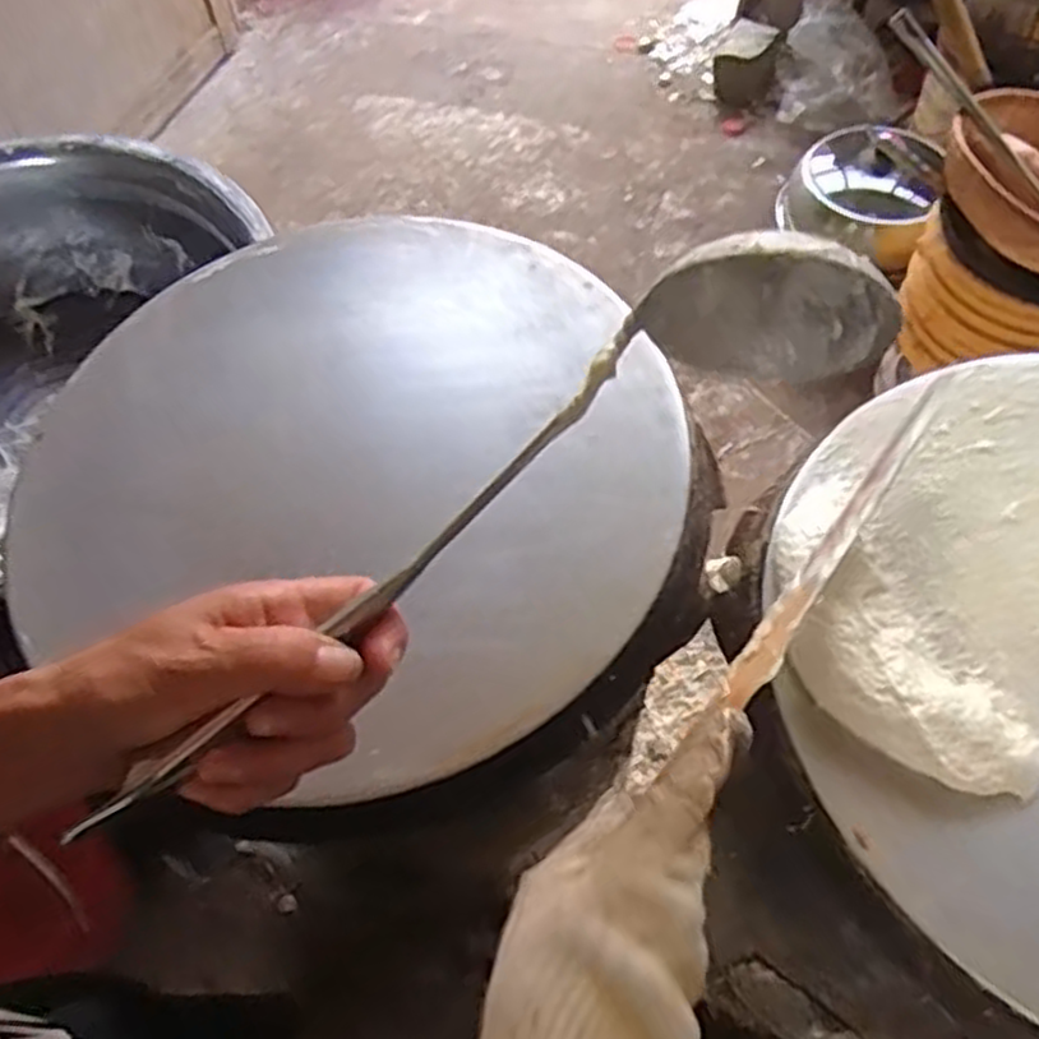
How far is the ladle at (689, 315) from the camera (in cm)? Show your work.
Edge pixels: (63, 835), (901, 324)
Physical size ≈ 36.5 cm
Apparent size = √((901 − 63)² + (835 − 324)²) = 982 px
Focal length ≈ 910 px
Depth = focal length × physical size ÷ apparent size = 910 × 36.5 ÷ 982 = 33.8 cm
